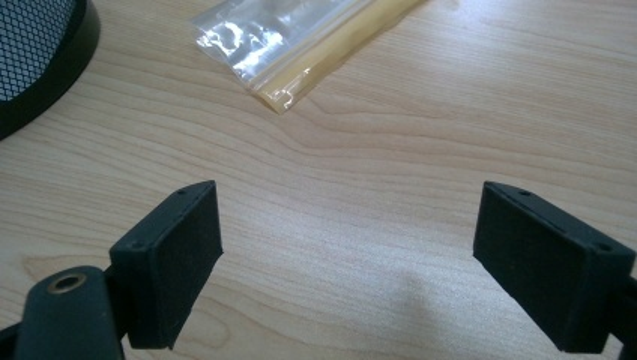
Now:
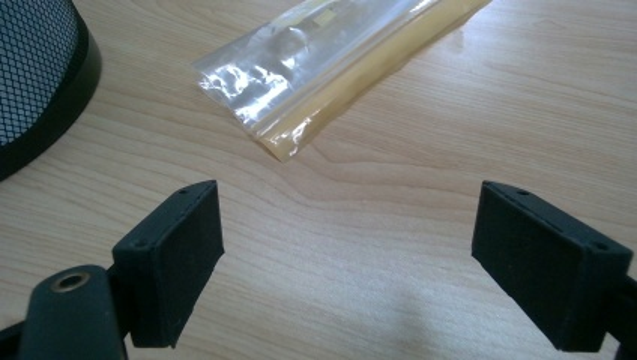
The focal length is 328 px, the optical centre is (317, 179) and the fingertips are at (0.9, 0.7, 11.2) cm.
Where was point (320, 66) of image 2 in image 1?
[316, 23]
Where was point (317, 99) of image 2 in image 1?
[313, 55]
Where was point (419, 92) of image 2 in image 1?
[414, 47]
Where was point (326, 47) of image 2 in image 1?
[322, 4]
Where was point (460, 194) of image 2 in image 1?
[451, 141]
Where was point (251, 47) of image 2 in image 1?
[248, 3]
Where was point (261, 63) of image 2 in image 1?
[257, 20]
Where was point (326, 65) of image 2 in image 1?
[322, 21]
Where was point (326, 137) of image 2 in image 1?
[322, 90]
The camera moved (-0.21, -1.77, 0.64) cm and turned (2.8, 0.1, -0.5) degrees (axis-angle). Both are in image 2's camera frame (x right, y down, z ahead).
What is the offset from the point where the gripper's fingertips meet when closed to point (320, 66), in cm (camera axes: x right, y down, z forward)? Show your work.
In image 1: (316, 23)
Lens distortion: small
Without the rotation = (316, 23) rotated by (-2.8, -0.1, 0.5) degrees = (317, 42)
Disparity in y = 42 - 66 = -24 px
Pixels from centre = 42 - 179 = -137 px
Depth = (focal length * move down - pixels from centre * move ahead) / disparity = (328 * (-1.77) - (-137) * 0.64) / (-24) = (-580.56 - (-87.68)) / (-24) = -492.88 / (-24) = 20.5 cm
Right of the camera = (x - centre x) * depth / focal length = (320 - 317) * 20.5 / 328 = 0.2 cm
Down from the camera = (y - centre y) * depth / focal length = (66 - 179) * 20.5 / 328 = -7.1 cm
From the fingertips = (right, down, depth) - fingertips = (0.2, -7.1, 20.5) - (0.9, 0.7, 11.2) = (-0.7, -7.8, 9.3) cm
Between the fingers? no
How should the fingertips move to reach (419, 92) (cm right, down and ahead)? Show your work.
In image 1: (414, 47)
Lens distortion: small
Without the rotation = (414, 47) rotated by (-2.8, -0.1, 0.5) degrees = (413, 66)
Disparity in y = 66 - 92 = -26 px
Pixels from centre = 66 - 179 = -113 px
Depth = (focal length * move down - pixels from centre * move ahead) / disparity = (328 * (-1.77) - (-113) * 0.64) / (-26) = (-580.56 - (-72.32)) / (-26) = -508.24 / (-26) = 19.5 cm
Right of the camera = (x - centre x) * depth / focal length = (419 - 317) * 19.5 / 328 = 6.1 cm
Down from the camera = (y - centre y) * depth / focal length = (92 - 179) * 19.5 / 328 = -5.2 cm
From the fingertips = (right, down, depth) - fingertips = (6.1, -5.2, 19.5) - (0.9, 0.7, 11.2) = (5.2, -5.9, 8.3) cm
Between the fingers? no
